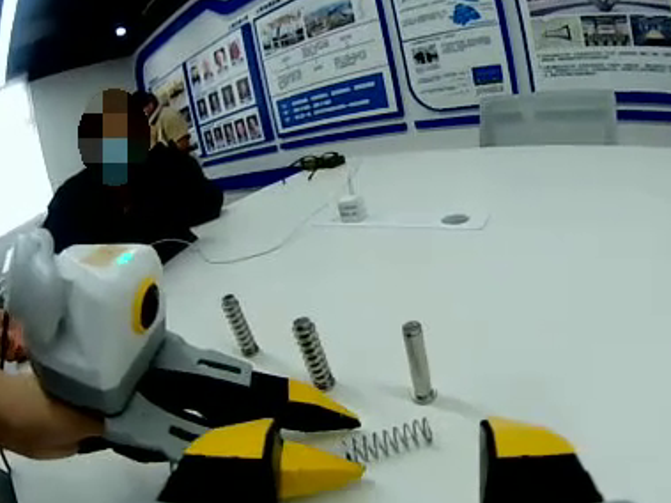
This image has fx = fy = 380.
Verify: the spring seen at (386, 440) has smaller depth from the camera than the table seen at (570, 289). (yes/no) Yes
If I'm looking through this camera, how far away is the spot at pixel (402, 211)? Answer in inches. 23.2 inches
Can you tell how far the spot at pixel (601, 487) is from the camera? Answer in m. 0.121 meters
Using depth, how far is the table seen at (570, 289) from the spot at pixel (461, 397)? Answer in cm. 15.7 centimeters
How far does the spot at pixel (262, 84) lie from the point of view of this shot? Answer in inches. 112.8 inches
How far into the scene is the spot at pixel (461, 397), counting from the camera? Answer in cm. 21.6 centimeters
